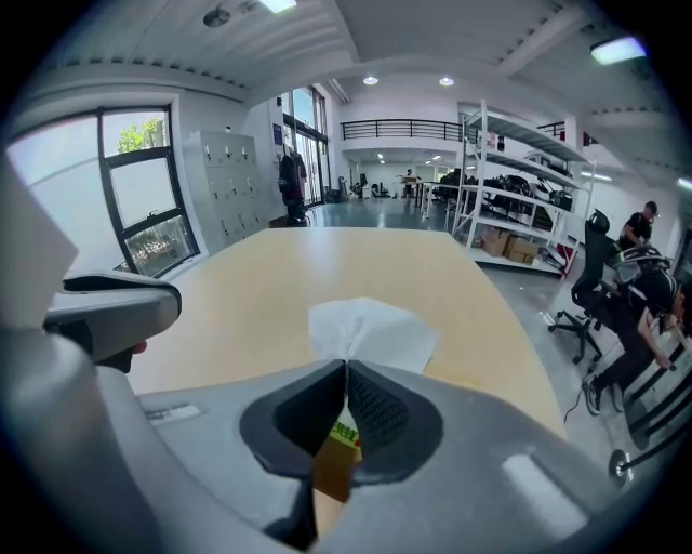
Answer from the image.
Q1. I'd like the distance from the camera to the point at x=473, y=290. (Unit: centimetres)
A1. 32 cm.

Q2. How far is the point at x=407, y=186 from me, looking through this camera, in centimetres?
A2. 468 cm.

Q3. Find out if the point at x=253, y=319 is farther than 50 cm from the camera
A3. No.

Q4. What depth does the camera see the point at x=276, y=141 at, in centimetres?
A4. 251 cm.

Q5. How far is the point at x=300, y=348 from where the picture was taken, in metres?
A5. 0.23 m.

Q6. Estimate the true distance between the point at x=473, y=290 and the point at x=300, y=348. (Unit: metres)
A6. 0.38 m.

